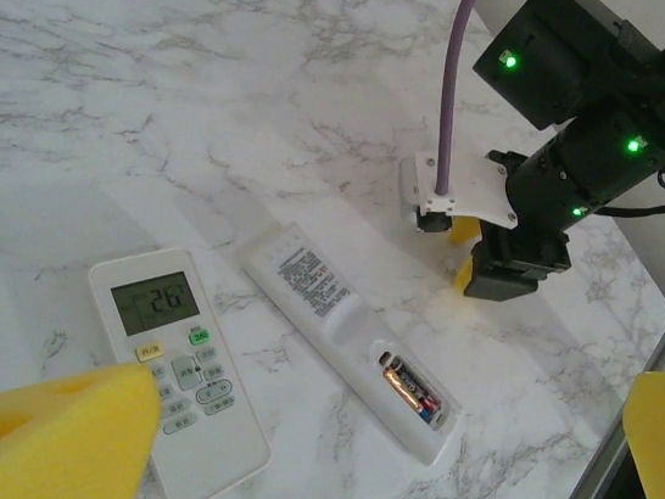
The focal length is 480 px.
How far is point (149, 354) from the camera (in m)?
0.237
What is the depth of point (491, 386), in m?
0.387
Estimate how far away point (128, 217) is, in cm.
27.8
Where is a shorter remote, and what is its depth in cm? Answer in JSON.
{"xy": [158, 317], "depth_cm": 24.9}
